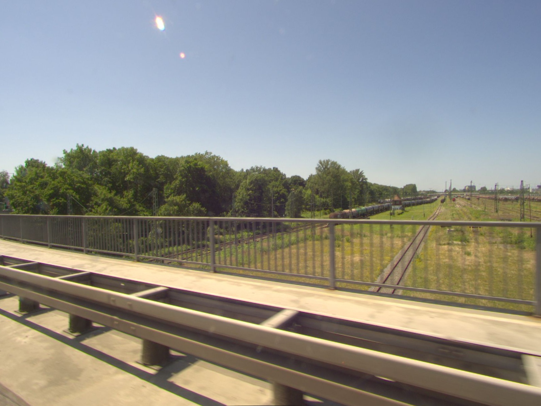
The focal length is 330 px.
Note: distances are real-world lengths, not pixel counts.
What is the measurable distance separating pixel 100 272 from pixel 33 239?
6.48 meters

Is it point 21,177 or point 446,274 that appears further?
point 21,177

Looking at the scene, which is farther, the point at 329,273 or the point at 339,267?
the point at 339,267

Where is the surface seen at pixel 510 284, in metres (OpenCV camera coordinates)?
(25.64, 8.40, 36.03)

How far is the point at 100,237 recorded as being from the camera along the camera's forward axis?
8.41 m

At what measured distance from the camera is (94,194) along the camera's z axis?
7235 cm

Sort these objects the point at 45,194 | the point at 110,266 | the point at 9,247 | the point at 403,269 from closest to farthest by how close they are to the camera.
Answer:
1. the point at 110,266
2. the point at 9,247
3. the point at 403,269
4. the point at 45,194

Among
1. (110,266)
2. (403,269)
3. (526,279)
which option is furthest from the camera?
(403,269)

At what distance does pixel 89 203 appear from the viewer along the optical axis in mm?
68746

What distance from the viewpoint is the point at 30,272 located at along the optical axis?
14.1 ft

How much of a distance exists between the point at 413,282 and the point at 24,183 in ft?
228

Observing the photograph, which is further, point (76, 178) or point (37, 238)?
point (76, 178)

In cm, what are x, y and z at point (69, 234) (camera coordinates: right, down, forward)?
(-573, 86, 931)

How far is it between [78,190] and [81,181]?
309 cm

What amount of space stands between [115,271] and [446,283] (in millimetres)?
37628

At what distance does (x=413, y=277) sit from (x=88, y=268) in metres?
39.8

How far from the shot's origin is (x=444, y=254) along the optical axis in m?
54.5

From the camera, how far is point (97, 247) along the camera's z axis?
8.46 metres

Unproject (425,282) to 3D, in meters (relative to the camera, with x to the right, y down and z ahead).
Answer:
(17.31, 8.49, 37.39)

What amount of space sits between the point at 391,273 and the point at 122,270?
41606 mm

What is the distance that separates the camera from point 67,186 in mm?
65652

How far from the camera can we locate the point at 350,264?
155ft

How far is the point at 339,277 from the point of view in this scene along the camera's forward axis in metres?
39.8
